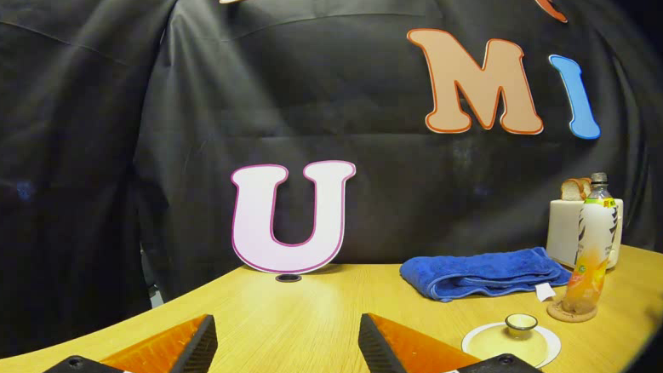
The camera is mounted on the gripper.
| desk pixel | 298,314 |
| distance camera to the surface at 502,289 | 0.389 m. |
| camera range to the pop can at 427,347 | Pop can not found. |
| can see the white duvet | No. |
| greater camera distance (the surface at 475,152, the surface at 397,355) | The surface at 475,152. |
